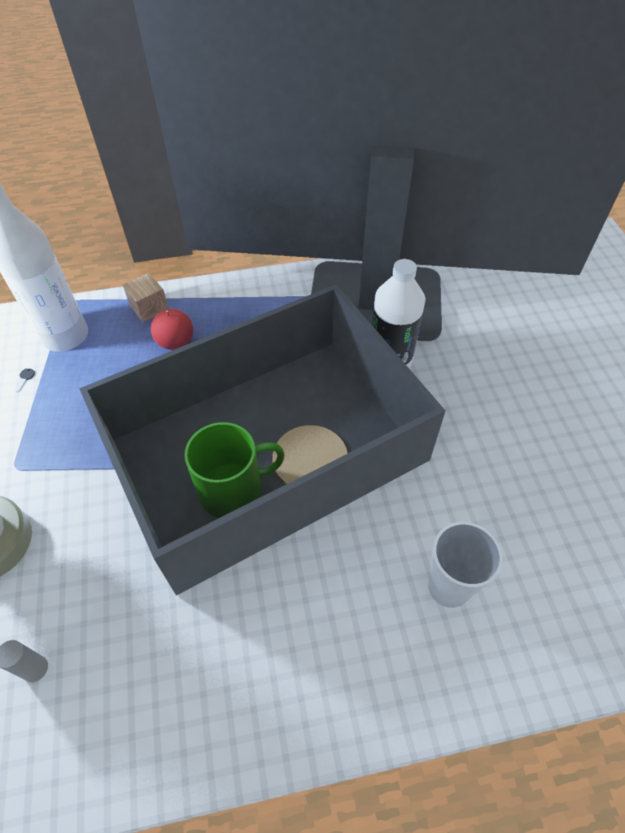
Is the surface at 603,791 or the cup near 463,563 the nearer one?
cup near 463,563
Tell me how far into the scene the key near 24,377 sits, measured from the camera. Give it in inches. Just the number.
35.6
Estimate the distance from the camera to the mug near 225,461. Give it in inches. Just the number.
31.5
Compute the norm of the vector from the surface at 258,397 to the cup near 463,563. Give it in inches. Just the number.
14.8
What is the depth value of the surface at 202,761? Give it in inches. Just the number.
24.1
